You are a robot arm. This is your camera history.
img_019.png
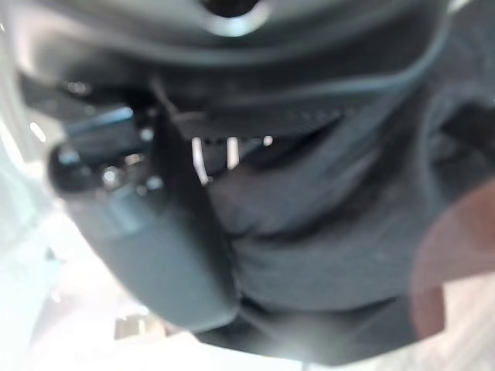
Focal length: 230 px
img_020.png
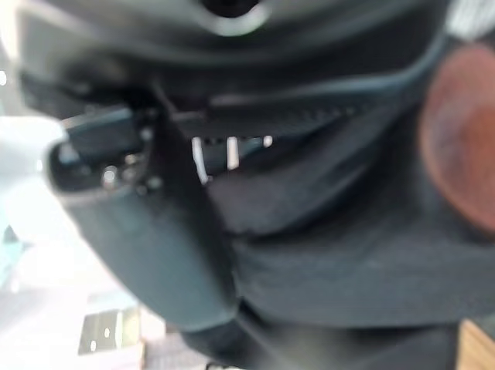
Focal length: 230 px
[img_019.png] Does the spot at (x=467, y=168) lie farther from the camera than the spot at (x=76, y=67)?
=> yes
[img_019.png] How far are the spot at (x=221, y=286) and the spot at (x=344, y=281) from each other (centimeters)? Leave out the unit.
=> 5.5
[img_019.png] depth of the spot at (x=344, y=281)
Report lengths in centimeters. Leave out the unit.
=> 10.3
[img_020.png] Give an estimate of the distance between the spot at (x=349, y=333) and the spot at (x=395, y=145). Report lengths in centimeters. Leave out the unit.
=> 8.4
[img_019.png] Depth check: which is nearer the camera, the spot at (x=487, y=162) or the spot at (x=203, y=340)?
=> spot at (x=487, y=162)
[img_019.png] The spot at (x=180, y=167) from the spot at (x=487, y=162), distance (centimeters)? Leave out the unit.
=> 11.4
